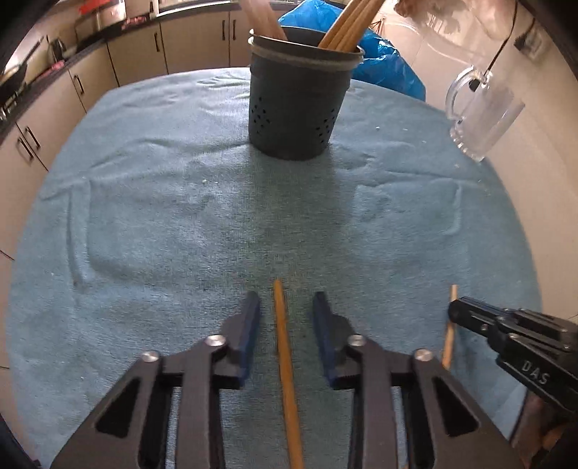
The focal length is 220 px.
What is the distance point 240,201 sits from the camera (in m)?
0.155

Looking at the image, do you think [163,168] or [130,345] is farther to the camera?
[163,168]

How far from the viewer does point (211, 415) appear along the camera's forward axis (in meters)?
0.045

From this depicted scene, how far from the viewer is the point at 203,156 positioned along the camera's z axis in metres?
0.169

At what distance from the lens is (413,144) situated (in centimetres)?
22.2

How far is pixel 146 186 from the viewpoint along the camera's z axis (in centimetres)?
15.0

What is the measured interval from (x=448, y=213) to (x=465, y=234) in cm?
3.0

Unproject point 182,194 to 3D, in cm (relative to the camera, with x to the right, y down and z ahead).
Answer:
(-7.8, -3.5, 15.1)

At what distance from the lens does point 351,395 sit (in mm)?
108

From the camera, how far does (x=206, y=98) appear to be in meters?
0.210

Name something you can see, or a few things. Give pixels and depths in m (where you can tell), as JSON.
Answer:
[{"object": "teal towel", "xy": [162, 217], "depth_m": 0.142}, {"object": "glass mug", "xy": [484, 108]}, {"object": "utensil holder", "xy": [299, 104], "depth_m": 0.128}]

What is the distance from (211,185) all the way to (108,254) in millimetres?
95

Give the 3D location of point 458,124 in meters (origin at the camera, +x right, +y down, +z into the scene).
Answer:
(0.281, -0.193, 0.245)

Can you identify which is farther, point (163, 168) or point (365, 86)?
point (365, 86)

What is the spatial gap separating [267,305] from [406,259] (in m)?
0.108

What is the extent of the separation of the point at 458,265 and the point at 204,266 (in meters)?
0.211

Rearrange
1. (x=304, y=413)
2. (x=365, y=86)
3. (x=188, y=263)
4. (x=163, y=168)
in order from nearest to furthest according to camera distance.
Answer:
(x=304, y=413)
(x=188, y=263)
(x=163, y=168)
(x=365, y=86)

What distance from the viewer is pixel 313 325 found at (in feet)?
0.412
